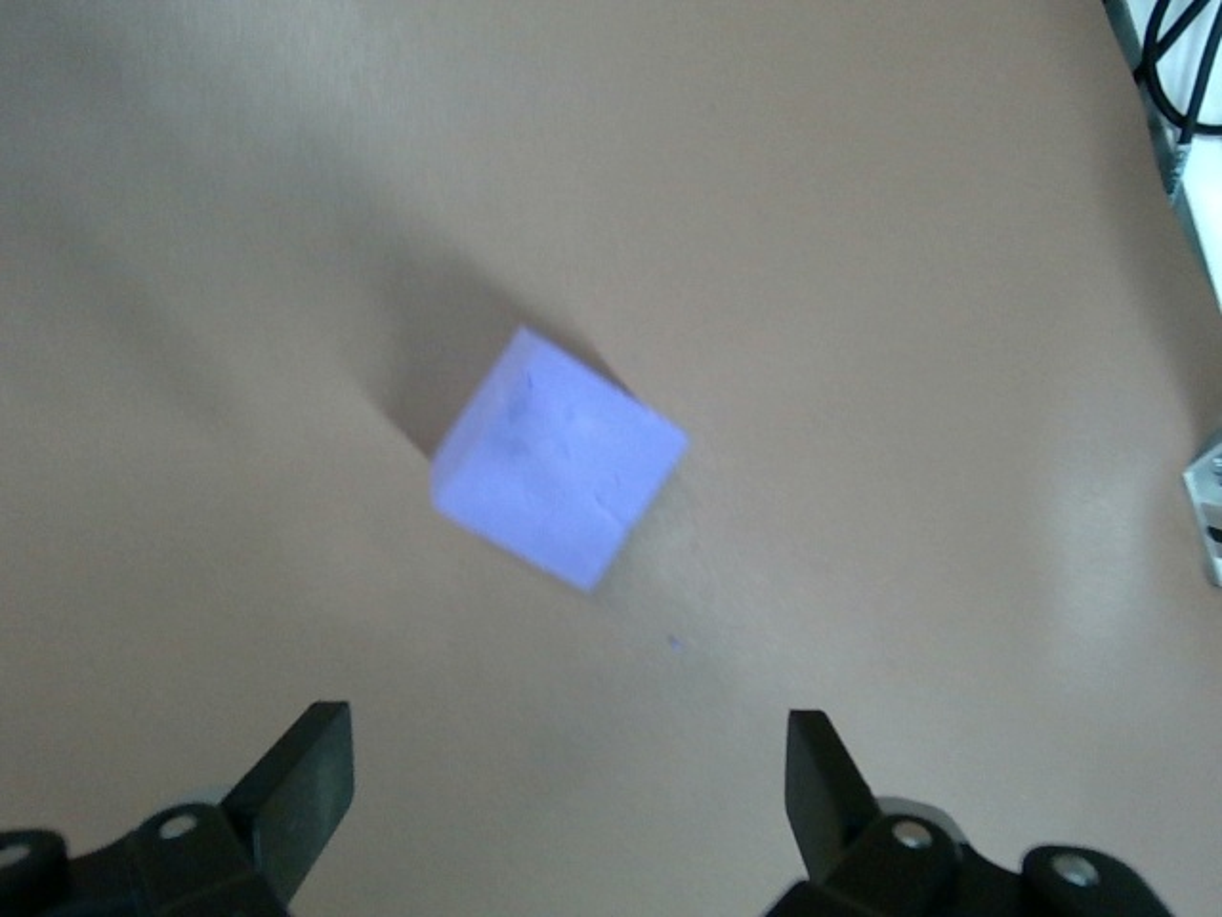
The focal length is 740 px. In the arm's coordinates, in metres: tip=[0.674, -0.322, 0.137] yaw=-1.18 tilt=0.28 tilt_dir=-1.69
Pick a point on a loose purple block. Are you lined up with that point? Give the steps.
Loose purple block: at (554, 457)
Where the gripper would land: (504, 546)
Offset right in the picture ≈ 0.011 m
Offset up in the picture ≈ 0.048 m
Picture right, in the arm's axes = (cos(yaw), sin(yaw)) = (cos(-1.18), sin(-1.18)) = (0.381, -0.925)
Picture up, in the arm's axes = (-sin(yaw), cos(yaw)) = (0.925, 0.381)
Move = offset right × picture right + offset up × picture up = 0.011 × (0.381, -0.925) + 0.048 × (0.925, 0.381) = (0.049, 0.008) m
Target = tip + move = (0.674, -0.322) + (0.049, 0.008) = (0.723, -0.314) m
Distance to move = √(0.049² + 0.008²) = 0.050 m
Lined up (within 0.02 m)? 0.050 ≥ 0.02, so no
